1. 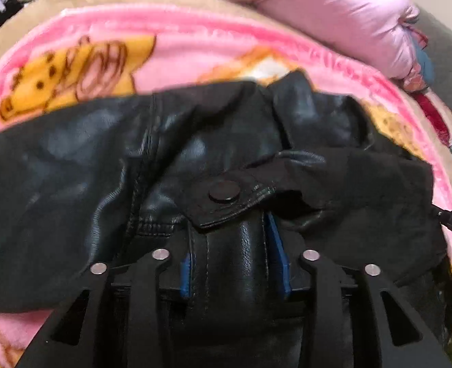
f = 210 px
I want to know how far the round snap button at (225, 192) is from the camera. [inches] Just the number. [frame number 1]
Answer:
4.3
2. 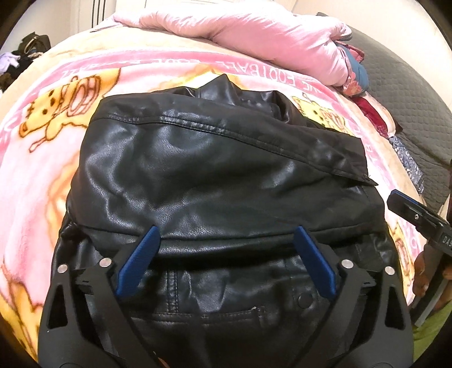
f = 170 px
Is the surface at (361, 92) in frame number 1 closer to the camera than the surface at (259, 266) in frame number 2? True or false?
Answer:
false
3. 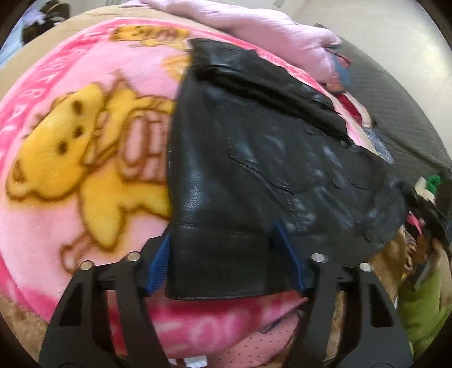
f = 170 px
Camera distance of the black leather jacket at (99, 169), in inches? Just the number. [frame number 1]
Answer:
4.8
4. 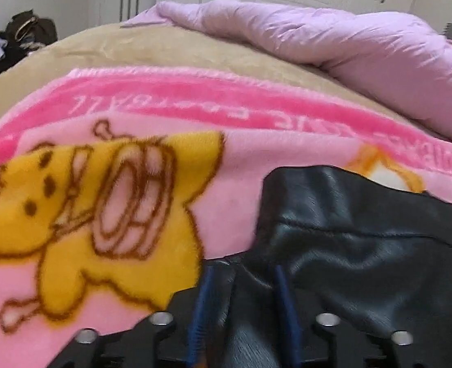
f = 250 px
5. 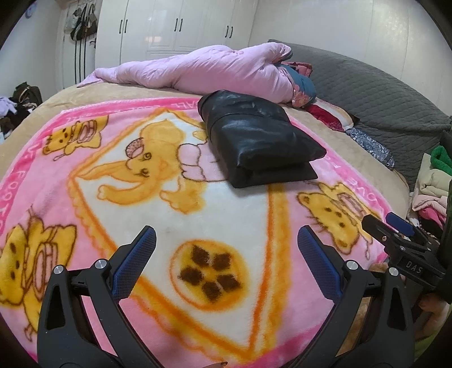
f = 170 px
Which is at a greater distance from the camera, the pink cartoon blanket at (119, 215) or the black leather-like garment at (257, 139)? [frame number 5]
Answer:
black leather-like garment
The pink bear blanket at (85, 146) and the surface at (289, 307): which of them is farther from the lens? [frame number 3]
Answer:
surface at (289, 307)
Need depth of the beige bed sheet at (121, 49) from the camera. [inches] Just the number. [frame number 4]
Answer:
22.6
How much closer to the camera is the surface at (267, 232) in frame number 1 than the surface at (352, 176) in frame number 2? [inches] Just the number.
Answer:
3.7
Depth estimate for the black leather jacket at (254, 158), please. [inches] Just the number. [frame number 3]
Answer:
6.7
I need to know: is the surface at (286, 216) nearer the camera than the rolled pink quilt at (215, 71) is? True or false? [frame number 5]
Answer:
true
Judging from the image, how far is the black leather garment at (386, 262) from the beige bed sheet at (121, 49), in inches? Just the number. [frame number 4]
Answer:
28.4
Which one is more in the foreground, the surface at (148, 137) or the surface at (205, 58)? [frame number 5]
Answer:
surface at (148, 137)
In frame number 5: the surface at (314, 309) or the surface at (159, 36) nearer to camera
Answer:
surface at (314, 309)
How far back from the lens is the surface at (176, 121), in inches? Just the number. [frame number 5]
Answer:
19.2
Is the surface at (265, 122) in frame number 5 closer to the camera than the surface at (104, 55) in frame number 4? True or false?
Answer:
true
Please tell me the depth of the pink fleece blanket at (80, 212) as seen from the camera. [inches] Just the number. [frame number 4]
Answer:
6.2
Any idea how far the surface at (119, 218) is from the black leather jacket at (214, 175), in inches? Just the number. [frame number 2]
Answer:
3.4
